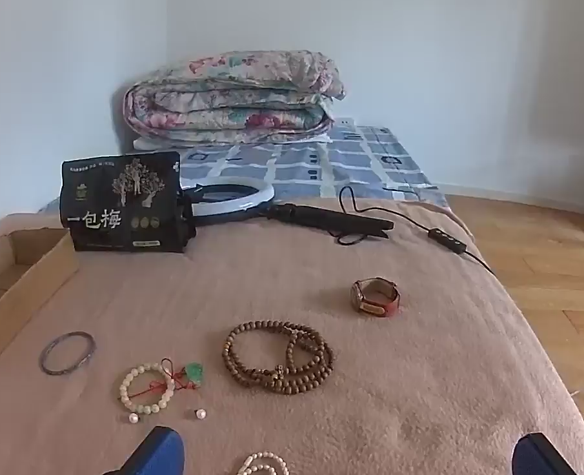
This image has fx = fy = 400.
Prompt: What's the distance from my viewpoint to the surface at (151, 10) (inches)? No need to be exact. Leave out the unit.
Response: 56

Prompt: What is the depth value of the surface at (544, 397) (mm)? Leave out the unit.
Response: 312

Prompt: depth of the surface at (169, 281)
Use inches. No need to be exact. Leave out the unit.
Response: 20

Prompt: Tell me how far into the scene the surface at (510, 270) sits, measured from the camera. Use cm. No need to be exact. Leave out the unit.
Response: 121

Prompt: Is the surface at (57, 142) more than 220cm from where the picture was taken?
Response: no

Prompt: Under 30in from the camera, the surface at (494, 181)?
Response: no

